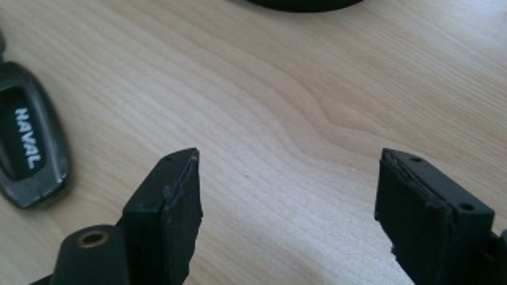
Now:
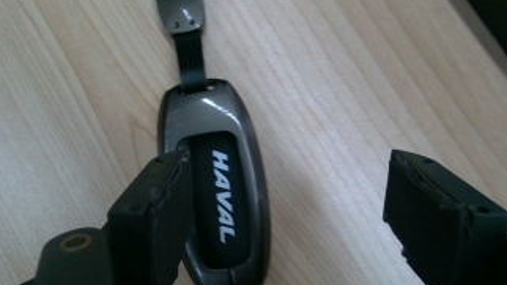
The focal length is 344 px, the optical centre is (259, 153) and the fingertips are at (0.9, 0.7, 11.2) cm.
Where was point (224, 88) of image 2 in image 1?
[12, 66]
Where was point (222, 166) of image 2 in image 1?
[23, 117]
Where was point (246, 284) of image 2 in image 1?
[49, 189]
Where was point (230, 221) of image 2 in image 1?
[35, 150]
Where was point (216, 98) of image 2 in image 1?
[5, 72]
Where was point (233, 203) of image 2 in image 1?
[35, 137]
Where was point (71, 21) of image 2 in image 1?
out of view
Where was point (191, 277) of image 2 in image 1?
[5, 197]
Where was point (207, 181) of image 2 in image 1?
[12, 132]
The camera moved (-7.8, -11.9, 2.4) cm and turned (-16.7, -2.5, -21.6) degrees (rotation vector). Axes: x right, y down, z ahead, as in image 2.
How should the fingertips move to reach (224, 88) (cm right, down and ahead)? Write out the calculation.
Same point in image 1: (12, 66)
Lens distortion: small
With the camera's turn undone = (12, 66) rotated by (16.7, 2.5, 21.6) degrees = (70, -146)
Shift in y = -146 - 88 = -234 px
Pixels from centre = -146 - 153 = -299 px
Depth = (focal length * move down - pixels from centre * move ahead) / shift = (344 * (-11.9) - (-299) * 2.4) / (-234) = (-4093.6 - (-717.6)) / (-234) = -3376 / (-234) = 14.4 cm
Right of the camera = (x - centre x) * depth / focal length = (224 - 259) * 14.4 / 344 = -1.5 cm
Down from the camera = (y - centre y) * depth / focal length = (88 - 153) * 14.4 / 344 = -2.7 cm
Offset = (right, down, depth) - fingertips = (-1.5, -2.7, 14.4) - (0.9, 0.7, 11.2) = (-2.4, -3.4, 3.2) cm
Between the fingers? no
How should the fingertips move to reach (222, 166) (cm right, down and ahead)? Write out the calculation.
Same point in image 1: (23, 117)
Lens distortion: small
With the camera's turn undone = (23, 117) rotated by (16.7, 2.5, 21.6) degrees = (70, -79)
Shift in y = -79 - 166 = -245 px
Pixels from centre = -79 - 153 = -232 px
Depth = (focal length * move down - pixels from centre * move ahead) / shift = (344 * (-11.9) - (-232) * 2.4) / (-245) = (-4093.6 - (-556.8)) / (-245) = -3536.8 / (-245) = 14.4 cm
Right of the camera = (x - centre x) * depth / focal length = (222 - 259) * 14.4 / 344 = -1.5 cm
Down from the camera = (y - centre y) * depth / focal length = (166 - 153) * 14.4 / 344 = 0.5 cm
Offset = (right, down, depth) - fingertips = (-1.5, 0.5, 14.4) - (0.9, 0.7, 11.2) = (-2.4, -0.2, 3.2) cm
Between the fingers? no
